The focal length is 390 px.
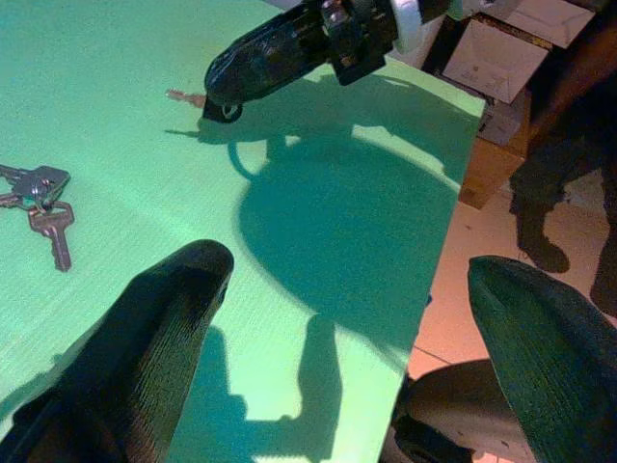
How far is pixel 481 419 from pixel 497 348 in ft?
0.903

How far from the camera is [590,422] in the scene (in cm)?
6.2

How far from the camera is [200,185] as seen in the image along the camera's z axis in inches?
9.25

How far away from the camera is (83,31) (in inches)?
11.51

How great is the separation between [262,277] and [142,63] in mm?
194

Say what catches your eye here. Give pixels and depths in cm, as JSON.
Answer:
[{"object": "keys", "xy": [43, 193], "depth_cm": 20.5}]

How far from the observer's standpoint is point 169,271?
0.084 metres

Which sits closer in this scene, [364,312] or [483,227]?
[364,312]

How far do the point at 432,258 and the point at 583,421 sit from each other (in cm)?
18.7

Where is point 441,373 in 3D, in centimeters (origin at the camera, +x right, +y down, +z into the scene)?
(12.7, 13.3, 38.0)

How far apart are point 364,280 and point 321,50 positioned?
4.92 inches

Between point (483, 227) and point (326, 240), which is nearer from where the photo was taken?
point (326, 240)

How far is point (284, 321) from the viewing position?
202 mm

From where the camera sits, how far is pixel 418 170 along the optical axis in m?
0.287

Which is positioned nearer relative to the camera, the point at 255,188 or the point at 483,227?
the point at 255,188

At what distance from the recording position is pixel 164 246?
0.207 meters

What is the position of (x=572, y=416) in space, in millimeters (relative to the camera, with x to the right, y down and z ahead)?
(44, 30, 65)

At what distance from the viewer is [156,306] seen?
0.072 meters
